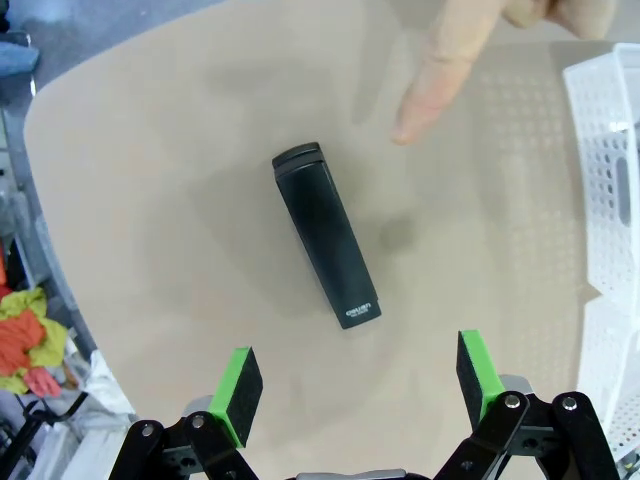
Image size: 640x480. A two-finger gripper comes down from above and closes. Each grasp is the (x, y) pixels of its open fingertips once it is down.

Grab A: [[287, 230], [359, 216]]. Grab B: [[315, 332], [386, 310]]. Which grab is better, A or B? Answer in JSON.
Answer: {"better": "A", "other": "off_balance"}

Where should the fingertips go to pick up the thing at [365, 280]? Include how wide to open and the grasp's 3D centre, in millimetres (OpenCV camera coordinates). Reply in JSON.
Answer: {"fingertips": [[291, 251], [366, 222]], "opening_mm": 50, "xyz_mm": [4, -5, 226]}

